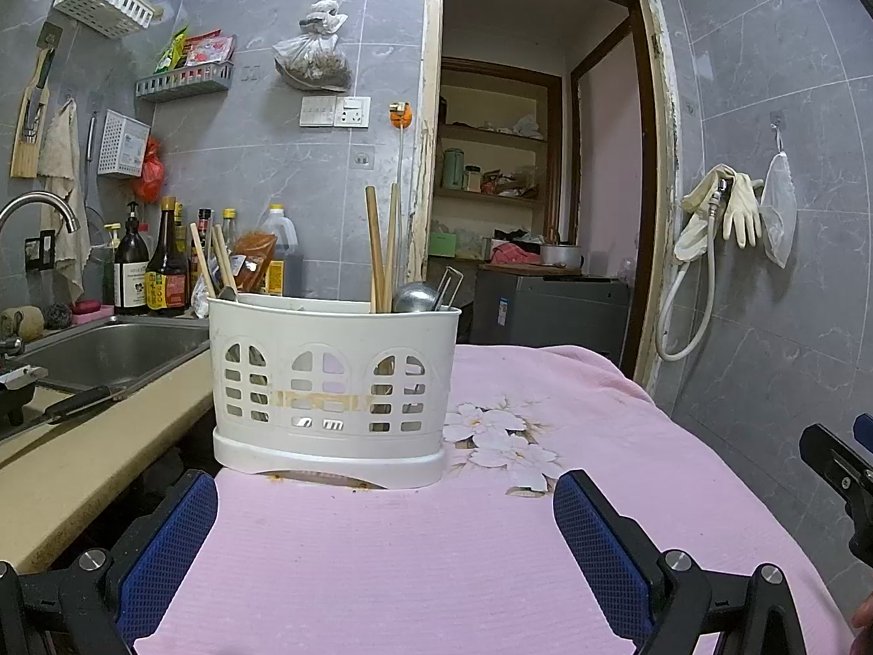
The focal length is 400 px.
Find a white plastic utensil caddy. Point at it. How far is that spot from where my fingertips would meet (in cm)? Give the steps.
Where the fingertips would meet: pixel (380, 463), depth ≈ 13.1 cm
White plastic utensil caddy: pixel (331, 386), depth ≈ 26.4 cm
Forward = object depth - fingertip depth = 26.4 - 13.1 = 13.3 cm
Right of the fingertips ≈ -3.3 cm
Down from the fingertips ≈ -1.7 cm
Straight-line distance = √(forward² + right² + down²) = √(13.3² + (-3.3)² + (-1.7)²) = 13.8 cm
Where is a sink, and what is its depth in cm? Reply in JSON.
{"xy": [119, 354], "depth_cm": 72.0}
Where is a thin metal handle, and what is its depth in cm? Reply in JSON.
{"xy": [449, 289], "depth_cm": 30.1}
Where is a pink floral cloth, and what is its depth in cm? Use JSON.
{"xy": [380, 605], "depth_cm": 17.3}
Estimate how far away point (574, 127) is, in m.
1.749
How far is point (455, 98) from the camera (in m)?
1.969
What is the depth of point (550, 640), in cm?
14.6
